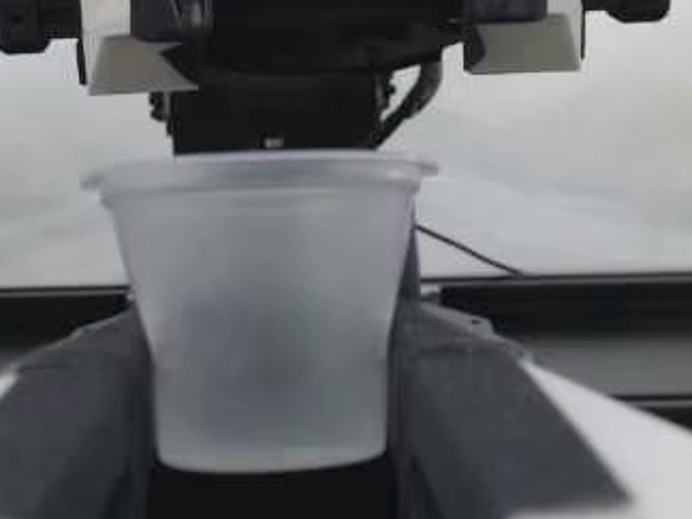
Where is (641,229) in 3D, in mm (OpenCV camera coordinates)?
(190, -19, 885)

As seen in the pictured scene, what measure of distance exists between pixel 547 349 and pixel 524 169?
9.36 inches

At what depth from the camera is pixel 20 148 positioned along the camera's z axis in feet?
2.862

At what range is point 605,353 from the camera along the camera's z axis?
2.218 ft

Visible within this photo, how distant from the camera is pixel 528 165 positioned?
89.5cm

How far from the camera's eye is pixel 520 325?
0.718 metres

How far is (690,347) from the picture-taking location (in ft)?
2.231

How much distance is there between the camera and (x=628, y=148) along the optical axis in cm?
86.9

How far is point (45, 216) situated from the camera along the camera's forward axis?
890 mm

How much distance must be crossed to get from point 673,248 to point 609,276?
14.9cm

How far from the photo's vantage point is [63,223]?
893mm

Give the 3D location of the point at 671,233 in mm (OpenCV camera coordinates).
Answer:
(208, -16, 880)

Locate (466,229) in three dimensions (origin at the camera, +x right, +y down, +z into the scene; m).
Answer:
(0.081, -0.020, 0.923)

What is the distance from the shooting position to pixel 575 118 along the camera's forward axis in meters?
0.873
